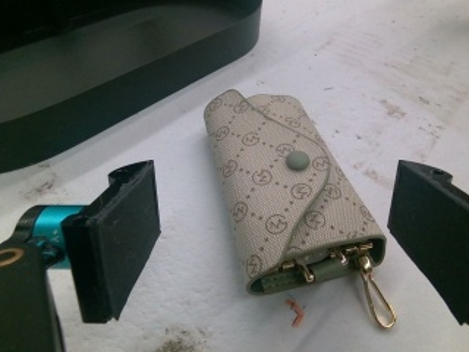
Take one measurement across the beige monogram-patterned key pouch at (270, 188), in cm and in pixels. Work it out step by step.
Real span ≈ 5.6 cm
Opposite edges: (226, 200), (342, 171)
Span in the image = √((342 − 226)² + (200 − 171)²) = 120 px
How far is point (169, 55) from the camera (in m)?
0.203
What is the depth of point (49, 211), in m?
0.076
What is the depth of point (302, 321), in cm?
12.5
